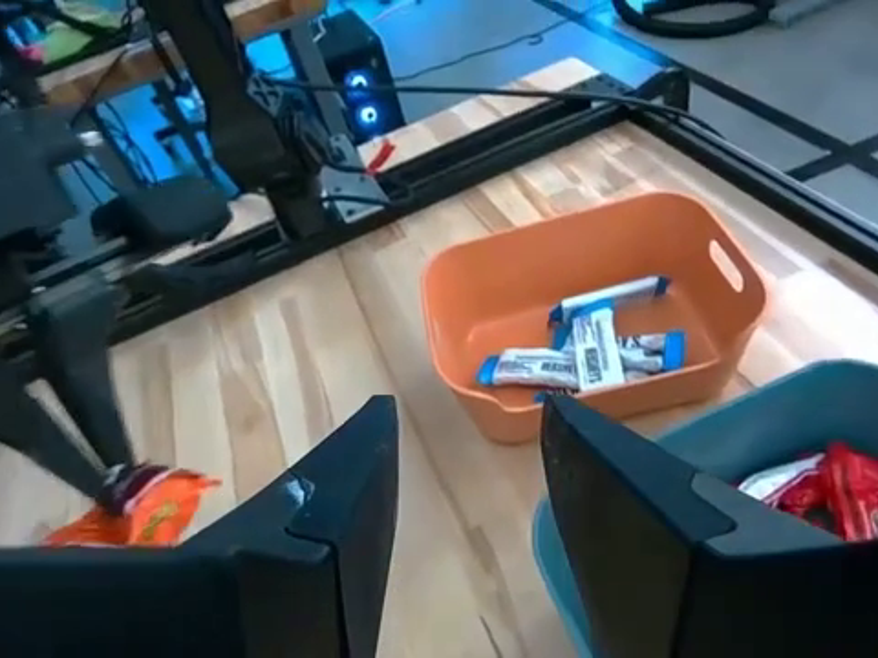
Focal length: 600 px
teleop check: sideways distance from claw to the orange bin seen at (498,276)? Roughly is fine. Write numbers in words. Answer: right four centimetres
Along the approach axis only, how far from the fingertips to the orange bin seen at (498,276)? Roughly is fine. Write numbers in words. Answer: thirty-five centimetres
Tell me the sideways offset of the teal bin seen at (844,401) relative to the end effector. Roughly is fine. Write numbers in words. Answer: right twenty-one centimetres
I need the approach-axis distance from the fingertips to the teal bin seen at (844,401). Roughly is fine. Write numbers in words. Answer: eighteen centimetres
